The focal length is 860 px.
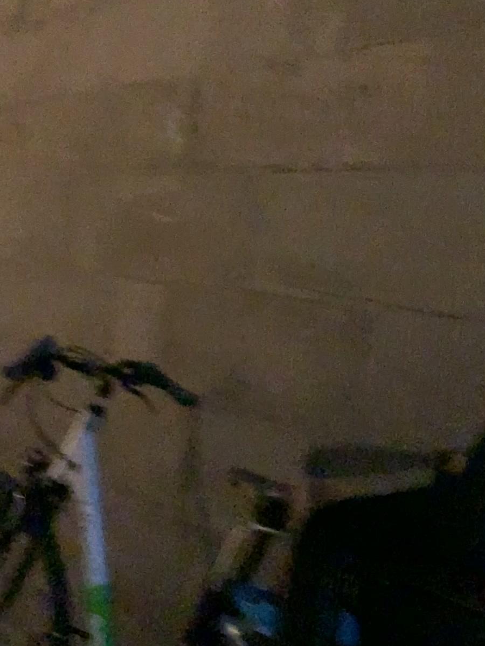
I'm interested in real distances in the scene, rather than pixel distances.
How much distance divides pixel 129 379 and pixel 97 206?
25.2 inches

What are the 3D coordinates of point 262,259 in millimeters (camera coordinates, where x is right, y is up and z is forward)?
(48, 154, 2067)

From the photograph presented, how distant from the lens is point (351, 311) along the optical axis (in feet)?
6.12

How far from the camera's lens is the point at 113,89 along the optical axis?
2557 mm

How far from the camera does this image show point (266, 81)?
209 cm

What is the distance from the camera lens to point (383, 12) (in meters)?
1.85

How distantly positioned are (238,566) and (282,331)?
1.84ft

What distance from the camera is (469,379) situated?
1.65 m

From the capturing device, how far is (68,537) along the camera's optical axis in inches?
99.5

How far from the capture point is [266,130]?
2083 millimetres

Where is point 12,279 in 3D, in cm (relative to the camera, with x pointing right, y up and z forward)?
(-79, 15, 291)

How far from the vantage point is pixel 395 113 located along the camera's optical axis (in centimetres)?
181

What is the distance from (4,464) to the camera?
2.84 meters

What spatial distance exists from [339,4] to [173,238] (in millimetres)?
748

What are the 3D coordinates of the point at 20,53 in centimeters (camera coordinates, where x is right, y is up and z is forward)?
(-79, 96, 298)

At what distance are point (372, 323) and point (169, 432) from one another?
0.71 meters

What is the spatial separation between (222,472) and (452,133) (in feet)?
3.15
